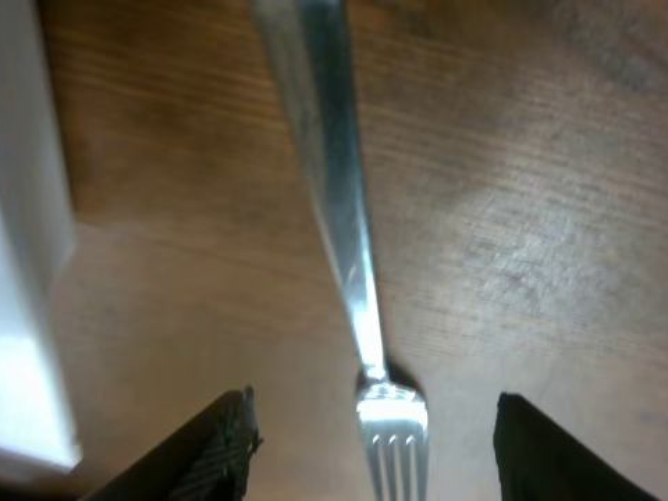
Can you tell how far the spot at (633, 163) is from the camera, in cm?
10 centimeters.
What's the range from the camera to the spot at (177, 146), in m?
Close to 0.12 meters.
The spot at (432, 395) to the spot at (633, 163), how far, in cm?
It's about 10 centimeters.
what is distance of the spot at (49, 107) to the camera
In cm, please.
I'd estimate 11 centimeters.
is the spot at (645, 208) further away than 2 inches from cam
yes
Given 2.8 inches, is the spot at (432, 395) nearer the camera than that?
no
